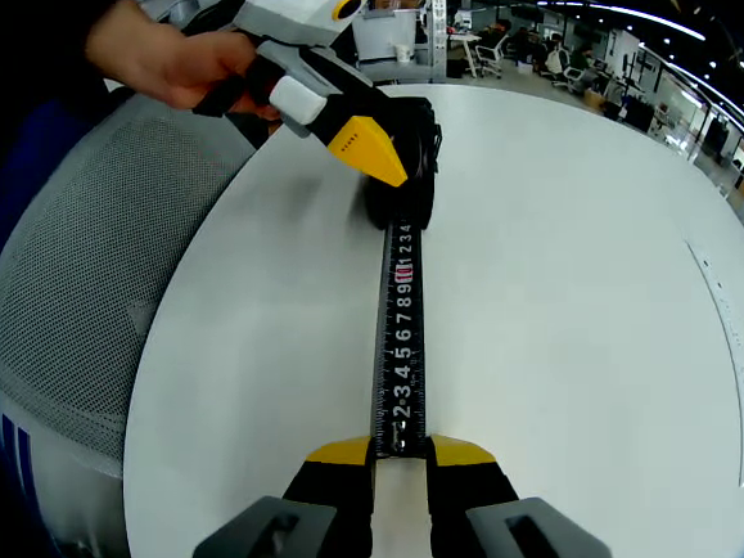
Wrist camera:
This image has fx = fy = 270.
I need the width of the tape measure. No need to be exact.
2 cm
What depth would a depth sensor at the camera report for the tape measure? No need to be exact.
12 cm
